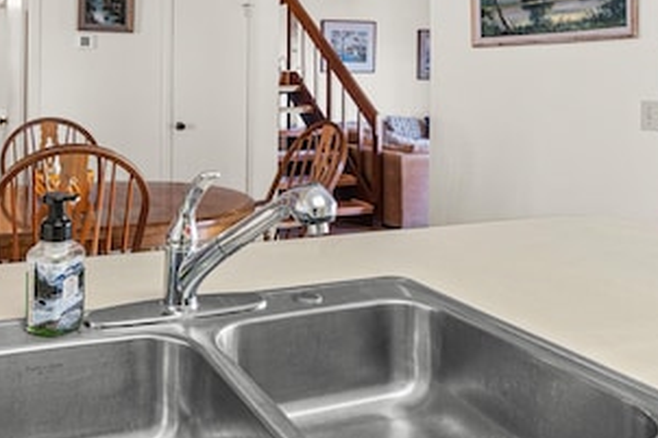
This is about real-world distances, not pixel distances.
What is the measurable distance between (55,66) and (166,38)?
2.66 ft

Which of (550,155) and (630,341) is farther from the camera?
(550,155)

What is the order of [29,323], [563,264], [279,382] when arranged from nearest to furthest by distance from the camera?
[29,323]
[279,382]
[563,264]

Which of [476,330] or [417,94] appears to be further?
[417,94]

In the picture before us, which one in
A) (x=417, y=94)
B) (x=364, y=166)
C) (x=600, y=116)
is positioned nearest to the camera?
(x=600, y=116)

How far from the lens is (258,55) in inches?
216

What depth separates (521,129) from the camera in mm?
3800

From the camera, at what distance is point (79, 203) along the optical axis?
7.87 ft

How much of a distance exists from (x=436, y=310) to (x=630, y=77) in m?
2.53

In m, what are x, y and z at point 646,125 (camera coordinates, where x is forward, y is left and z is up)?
(3.23, -1.24, 0.37)

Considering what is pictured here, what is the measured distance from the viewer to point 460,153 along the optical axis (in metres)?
4.18

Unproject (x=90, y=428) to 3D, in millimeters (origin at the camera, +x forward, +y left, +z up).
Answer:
(873, 292, -257)

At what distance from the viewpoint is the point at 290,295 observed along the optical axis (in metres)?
1.09

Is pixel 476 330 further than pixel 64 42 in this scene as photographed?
No

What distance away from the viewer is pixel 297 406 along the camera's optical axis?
1.03 meters

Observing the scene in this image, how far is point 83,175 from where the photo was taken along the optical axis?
2703 millimetres

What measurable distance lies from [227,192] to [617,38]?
1.74 m

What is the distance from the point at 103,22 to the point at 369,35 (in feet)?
16.1

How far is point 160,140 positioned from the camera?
5.17 m

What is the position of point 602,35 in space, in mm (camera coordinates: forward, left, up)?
(3380, -1126, 773)

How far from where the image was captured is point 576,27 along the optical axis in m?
3.49

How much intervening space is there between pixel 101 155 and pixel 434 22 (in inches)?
108

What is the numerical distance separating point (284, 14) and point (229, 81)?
211 cm
